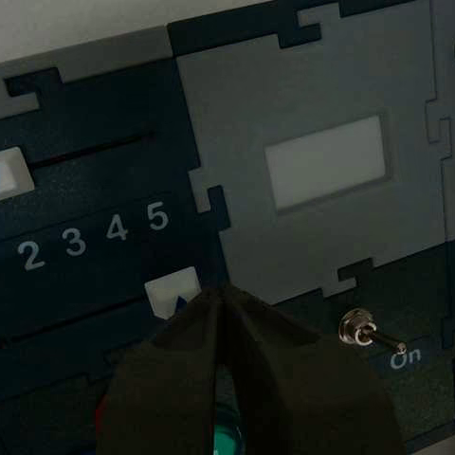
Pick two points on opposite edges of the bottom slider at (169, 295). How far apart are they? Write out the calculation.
Real span ≈ 1.9 cm
Edges: (150, 303), (200, 284)
Span in the image = sqrt((200 - 150)^2 + (303 - 284)^2) = 53 px
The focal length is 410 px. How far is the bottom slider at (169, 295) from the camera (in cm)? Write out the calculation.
Depth = focal length * real span / span in the image = 410 * 1.9 / 53 = 14.7 cm
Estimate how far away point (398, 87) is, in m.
0.16
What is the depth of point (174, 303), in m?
0.14
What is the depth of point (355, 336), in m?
0.17
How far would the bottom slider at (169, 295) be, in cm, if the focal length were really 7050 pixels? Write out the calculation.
Depth = focal length * real span / span in the image = 7050 * 1.9 / 53 = 252.7 cm
